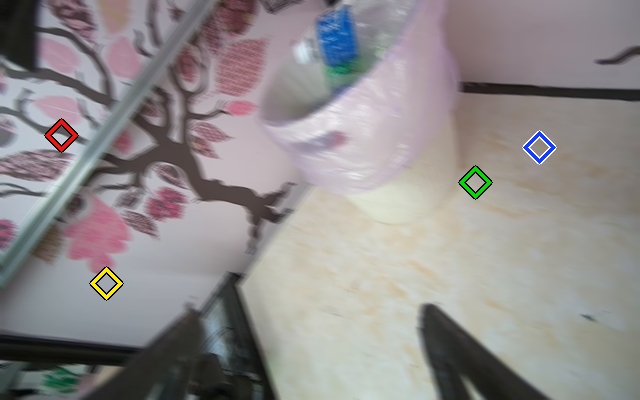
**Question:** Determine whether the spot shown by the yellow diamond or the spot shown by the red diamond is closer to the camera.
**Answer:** the spot shown by the red diamond

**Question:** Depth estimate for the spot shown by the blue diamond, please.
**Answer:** ~360 mm

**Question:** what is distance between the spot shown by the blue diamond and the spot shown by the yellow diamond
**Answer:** ~920 mm

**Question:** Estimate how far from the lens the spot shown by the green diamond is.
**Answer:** ~392 mm

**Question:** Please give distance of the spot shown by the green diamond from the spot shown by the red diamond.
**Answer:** ~756 mm

